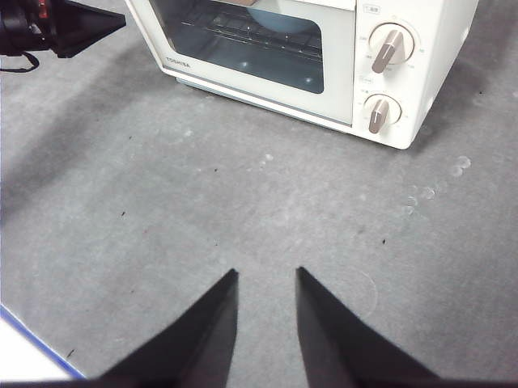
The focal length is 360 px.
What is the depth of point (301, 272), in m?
0.122
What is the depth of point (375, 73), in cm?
32.9
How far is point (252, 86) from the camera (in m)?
0.452
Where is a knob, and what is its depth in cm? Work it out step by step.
Location: (391, 40)
Endpoints: (372, 49), (414, 44)
Apparent size = sqrt((414 - 372)^2 + (49 - 44)^2) = 42 px
Physical size ≈ 3.3 cm
Distance = focal length * physical size / apparent size = 360 * 3.3 / 42 = 28.3 cm
